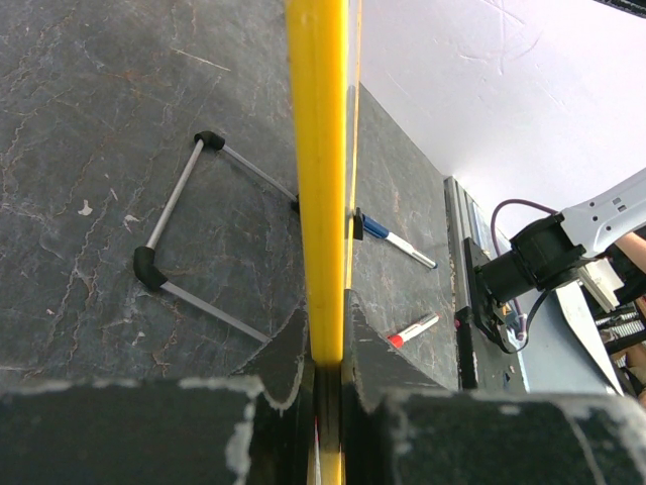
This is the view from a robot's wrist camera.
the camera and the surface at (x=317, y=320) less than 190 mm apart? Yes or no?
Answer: yes
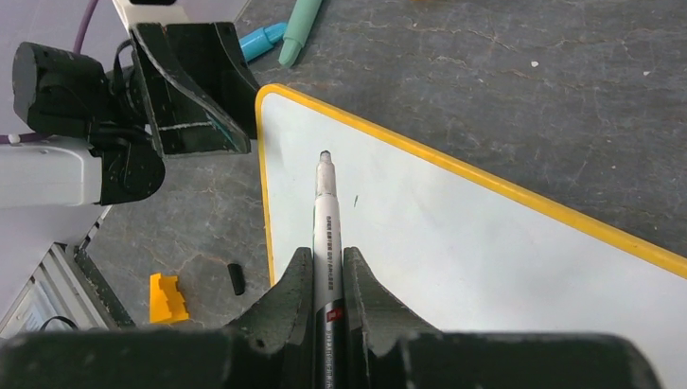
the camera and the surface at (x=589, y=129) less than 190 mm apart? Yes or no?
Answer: no
